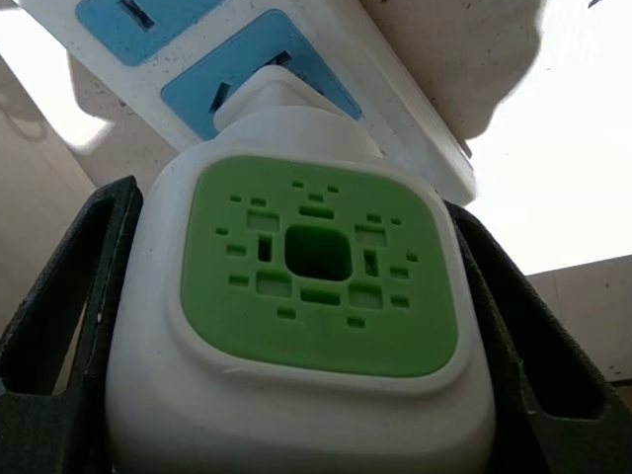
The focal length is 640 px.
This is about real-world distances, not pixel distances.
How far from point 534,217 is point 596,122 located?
42 mm

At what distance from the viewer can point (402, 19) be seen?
0.669ft

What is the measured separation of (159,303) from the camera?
80 mm

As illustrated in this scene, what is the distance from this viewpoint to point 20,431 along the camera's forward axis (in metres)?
0.07

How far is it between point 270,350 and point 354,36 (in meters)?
0.14

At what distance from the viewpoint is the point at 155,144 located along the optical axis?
9.31 inches

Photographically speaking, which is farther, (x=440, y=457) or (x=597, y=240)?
(x=597, y=240)

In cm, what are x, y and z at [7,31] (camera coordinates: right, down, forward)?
(-10.1, -6.8, 19.8)

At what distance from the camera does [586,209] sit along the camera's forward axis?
0.26 meters

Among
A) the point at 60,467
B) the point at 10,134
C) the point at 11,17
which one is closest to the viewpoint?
the point at 60,467

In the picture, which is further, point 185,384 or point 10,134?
point 10,134

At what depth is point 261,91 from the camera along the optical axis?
141mm

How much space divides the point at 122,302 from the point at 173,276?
11 mm

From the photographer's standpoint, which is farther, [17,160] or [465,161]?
[17,160]

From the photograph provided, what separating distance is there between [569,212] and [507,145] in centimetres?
4.1

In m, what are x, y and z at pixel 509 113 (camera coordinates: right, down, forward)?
(0.065, -0.042, 0.228)

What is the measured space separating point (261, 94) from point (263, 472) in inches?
3.53

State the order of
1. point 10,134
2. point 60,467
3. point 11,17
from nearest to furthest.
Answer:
point 60,467 < point 11,17 < point 10,134

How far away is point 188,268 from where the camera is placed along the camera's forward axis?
8.1 cm

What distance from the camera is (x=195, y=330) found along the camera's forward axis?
0.08 meters

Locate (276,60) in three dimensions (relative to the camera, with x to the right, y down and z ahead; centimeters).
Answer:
(-1.2, -5.3, 19.3)

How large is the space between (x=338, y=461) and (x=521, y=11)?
0.17 metres

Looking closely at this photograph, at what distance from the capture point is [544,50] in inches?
8.44
